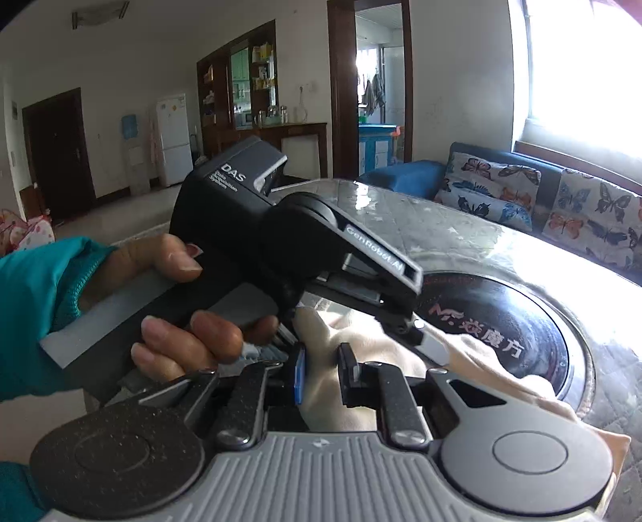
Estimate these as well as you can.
> How far from the camera would you say the point at (426,30) is?
Approximately 1.51 m
> How much farther from the camera is the point at (174,148) than the point at (94,429)?
Approximately 3.79 m
> Order the point at (318,176) and the cloth at (321,385) by distance to the camera: which is closest?
The cloth at (321,385)
